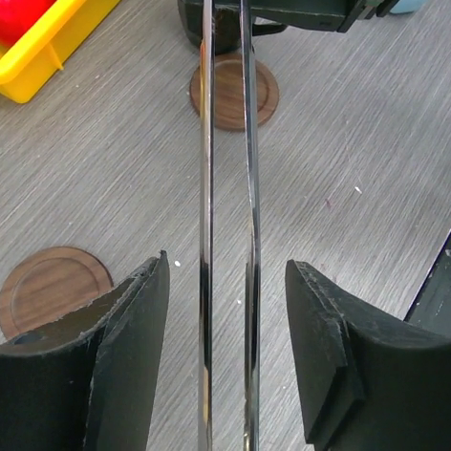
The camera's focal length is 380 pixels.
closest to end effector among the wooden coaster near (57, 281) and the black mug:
The wooden coaster
